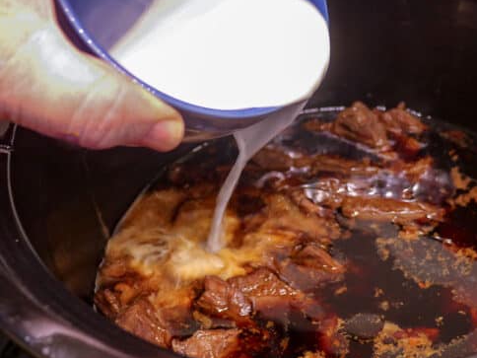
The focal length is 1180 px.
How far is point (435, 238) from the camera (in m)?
0.555
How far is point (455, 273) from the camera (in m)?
0.538
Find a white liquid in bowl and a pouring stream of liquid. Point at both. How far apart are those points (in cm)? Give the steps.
White liquid in bowl: at (230, 57), depth ≈ 48.2 cm
Pouring stream of liquid: at (244, 153), depth ≈ 52.3 cm
Offset across the image ≈ 3.8 cm
Depth offset = 52.3 − 48.2 = 4.1 cm
Distance = √(offset across the image² + depth offset²) = √(3.8² + 4.1²) = 5.6 cm
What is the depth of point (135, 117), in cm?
41.9
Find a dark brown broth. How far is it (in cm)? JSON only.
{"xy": [426, 269], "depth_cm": 54.0}
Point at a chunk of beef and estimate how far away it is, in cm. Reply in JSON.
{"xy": [389, 210], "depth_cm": 56.7}
